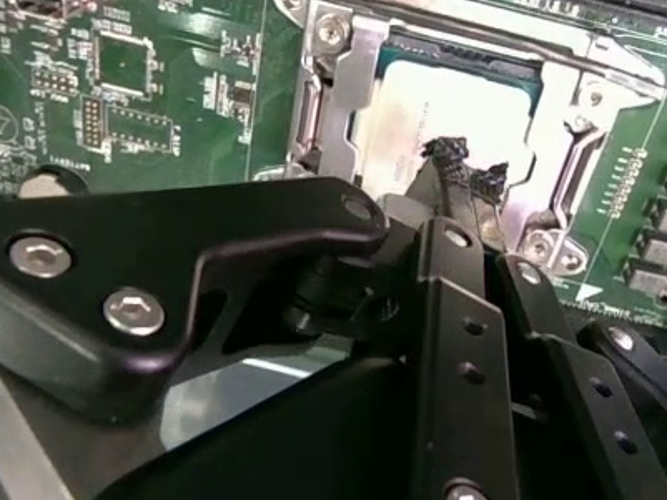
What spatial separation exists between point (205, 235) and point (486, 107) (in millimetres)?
101

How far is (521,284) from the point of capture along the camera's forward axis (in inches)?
4.61

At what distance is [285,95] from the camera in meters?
0.185

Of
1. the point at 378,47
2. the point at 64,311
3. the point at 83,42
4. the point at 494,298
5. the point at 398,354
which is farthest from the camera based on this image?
the point at 83,42

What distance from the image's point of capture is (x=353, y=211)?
0.367 ft

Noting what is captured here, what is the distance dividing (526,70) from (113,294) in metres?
0.126

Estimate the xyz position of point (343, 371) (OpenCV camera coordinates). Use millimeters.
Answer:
(1, 16, 85)

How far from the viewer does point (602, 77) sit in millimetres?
161

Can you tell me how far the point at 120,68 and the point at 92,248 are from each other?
0.415 feet

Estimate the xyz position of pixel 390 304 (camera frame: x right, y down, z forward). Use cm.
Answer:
(1.0, 0.9, 11.1)

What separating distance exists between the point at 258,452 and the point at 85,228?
3.5cm

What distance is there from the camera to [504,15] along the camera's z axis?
0.523 ft

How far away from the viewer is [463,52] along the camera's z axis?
16.5 centimetres

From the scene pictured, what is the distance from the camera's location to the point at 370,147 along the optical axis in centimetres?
18.0

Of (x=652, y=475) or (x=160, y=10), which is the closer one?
(x=652, y=475)

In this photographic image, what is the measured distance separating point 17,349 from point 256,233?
0.114 ft

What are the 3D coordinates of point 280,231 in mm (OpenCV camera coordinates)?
(-8, -3, 98)

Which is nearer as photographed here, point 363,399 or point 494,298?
point 363,399

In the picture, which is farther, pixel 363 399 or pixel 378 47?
pixel 378 47

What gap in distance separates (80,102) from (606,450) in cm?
17.7

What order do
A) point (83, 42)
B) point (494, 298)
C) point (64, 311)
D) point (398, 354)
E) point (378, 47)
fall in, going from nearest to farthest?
point (64, 311)
point (398, 354)
point (494, 298)
point (378, 47)
point (83, 42)

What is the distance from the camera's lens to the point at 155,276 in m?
0.080

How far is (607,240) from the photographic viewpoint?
187mm
